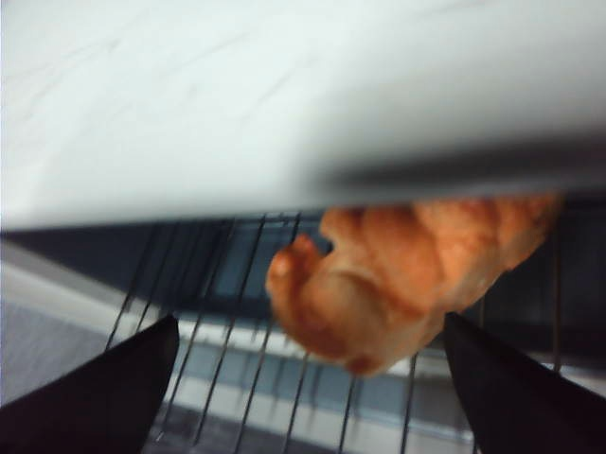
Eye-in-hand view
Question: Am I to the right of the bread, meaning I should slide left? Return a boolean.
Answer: False

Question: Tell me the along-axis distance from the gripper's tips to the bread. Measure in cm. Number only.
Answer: 1.0

